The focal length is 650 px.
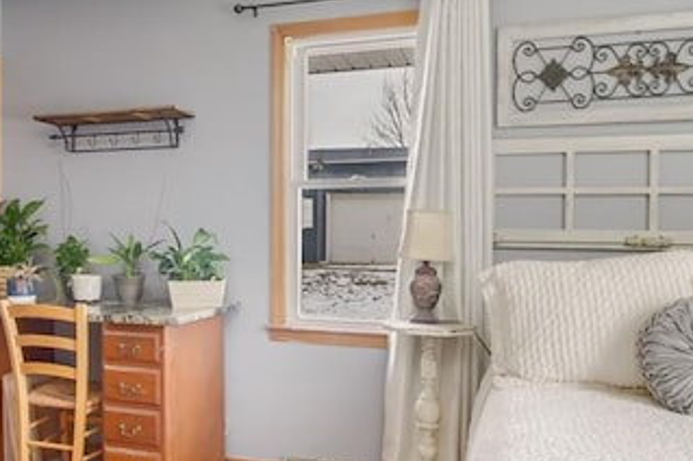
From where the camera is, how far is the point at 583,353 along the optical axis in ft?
7.17

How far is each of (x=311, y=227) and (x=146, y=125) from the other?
1.06m

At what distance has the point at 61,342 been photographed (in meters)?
2.71

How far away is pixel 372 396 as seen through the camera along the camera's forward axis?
313 centimetres

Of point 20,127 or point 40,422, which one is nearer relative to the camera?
point 40,422

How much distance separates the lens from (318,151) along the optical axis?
3.31 metres

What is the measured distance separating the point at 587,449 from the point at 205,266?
2.06 m

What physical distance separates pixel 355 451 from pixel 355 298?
0.73 m

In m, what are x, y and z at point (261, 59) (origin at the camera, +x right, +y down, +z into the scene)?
(-0.44, -0.86, 3.26)

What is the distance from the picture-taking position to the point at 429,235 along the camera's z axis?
8.72ft

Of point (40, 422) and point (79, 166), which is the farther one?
point (79, 166)

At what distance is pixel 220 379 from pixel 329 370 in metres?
0.55

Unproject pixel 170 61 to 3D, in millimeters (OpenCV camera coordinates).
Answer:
(-944, -893, 3396)

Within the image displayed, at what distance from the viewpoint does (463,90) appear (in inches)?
115

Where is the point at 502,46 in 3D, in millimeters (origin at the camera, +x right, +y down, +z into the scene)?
(679, -809, 2937)

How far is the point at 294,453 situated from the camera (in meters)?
3.21

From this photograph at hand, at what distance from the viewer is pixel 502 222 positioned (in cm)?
294

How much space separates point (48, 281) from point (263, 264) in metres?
1.33

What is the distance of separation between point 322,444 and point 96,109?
216 cm

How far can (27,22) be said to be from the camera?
363 cm
